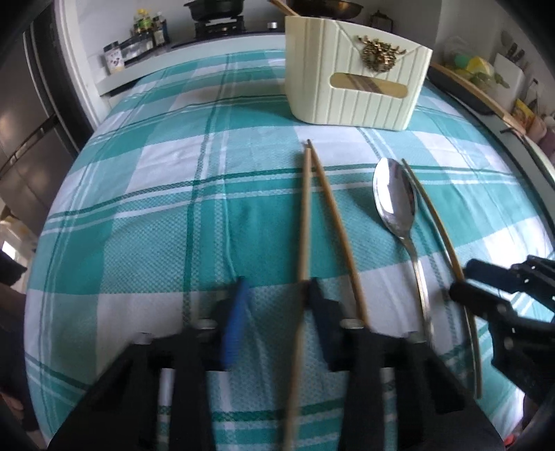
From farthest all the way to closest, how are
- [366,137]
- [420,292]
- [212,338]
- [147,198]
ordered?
[366,137] → [147,198] → [420,292] → [212,338]

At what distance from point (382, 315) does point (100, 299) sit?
199 mm

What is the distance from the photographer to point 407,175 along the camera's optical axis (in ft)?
0.48

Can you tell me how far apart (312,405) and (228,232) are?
124 mm

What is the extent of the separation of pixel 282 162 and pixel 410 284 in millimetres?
144

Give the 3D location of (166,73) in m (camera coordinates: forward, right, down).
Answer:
(0.397, -0.288, -0.411)

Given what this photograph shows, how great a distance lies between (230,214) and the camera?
15.4 cm

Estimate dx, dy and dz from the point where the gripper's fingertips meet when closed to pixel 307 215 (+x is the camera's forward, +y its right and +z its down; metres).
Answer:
(0.021, 0.023, -0.045)

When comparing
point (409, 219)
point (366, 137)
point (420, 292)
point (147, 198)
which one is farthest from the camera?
point (366, 137)

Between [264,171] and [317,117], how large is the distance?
100 millimetres

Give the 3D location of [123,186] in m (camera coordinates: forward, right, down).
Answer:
(0.175, -0.155, -0.044)

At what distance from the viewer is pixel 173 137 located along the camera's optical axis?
0.705ft

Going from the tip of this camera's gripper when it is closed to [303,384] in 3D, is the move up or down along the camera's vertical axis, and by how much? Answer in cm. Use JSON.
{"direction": "down", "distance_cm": 5.0}

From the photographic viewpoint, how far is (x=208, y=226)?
0.15 metres

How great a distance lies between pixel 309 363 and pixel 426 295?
0.300 ft

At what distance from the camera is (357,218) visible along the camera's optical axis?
152 millimetres

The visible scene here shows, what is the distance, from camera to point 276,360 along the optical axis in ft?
0.34

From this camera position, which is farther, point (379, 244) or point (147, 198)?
point (147, 198)

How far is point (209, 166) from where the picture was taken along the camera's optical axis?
184 millimetres

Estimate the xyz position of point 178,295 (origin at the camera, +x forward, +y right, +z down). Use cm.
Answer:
(12.2, -6.2, 4.1)

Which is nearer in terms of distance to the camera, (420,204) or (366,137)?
(420,204)

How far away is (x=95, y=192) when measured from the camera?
174mm

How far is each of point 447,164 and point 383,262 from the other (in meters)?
0.19

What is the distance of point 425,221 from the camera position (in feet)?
0.49

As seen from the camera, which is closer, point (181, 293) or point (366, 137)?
point (181, 293)

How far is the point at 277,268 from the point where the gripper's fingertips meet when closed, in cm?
1.1

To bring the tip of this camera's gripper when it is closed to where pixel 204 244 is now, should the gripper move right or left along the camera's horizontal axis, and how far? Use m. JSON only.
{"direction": "left", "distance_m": 0.049}
